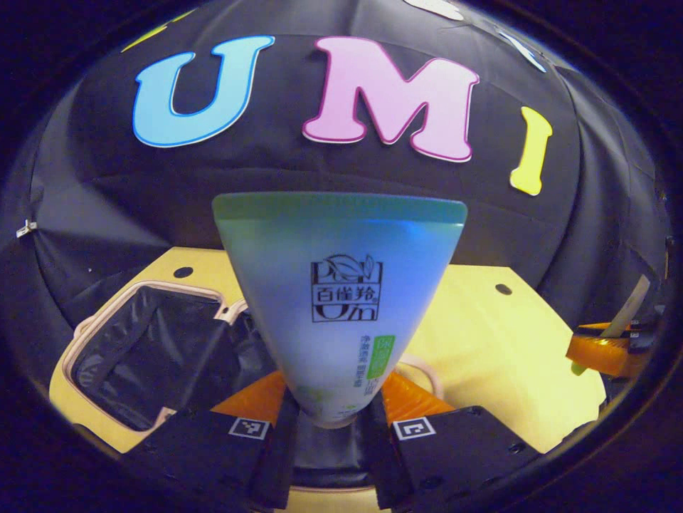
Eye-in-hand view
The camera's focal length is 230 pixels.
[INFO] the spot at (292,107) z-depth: 33.3 centimeters
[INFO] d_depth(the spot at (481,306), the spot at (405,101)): 11.7 centimeters
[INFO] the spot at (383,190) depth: 46.4 centimeters
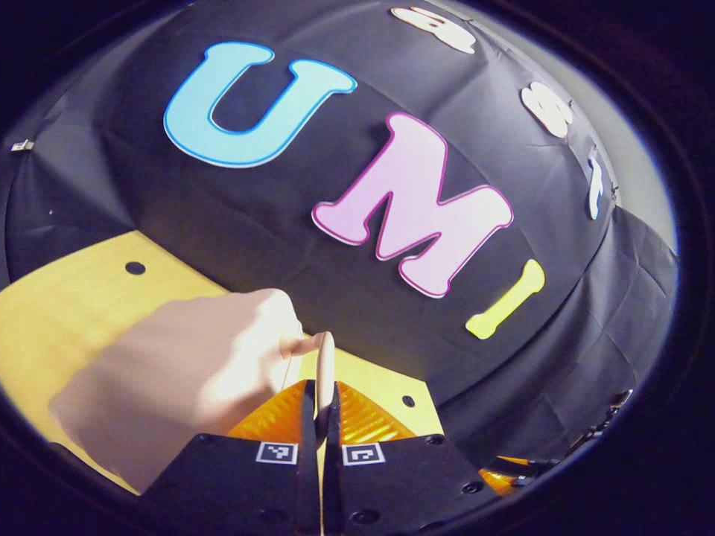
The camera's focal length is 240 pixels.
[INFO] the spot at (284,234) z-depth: 44.7 centimeters
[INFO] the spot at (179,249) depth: 47.4 centimeters
